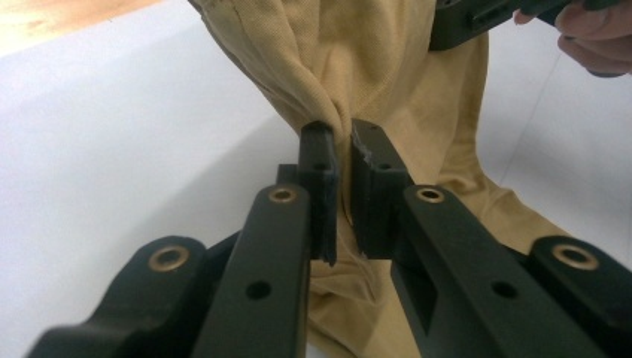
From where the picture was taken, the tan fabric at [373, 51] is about 0.110m away.
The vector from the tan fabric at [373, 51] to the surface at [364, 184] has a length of 0.050m.
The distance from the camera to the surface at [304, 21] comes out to 0.097m.
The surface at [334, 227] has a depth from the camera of 0.089m.
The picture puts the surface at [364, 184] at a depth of 0.087m.
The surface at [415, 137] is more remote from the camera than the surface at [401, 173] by 0.078m.
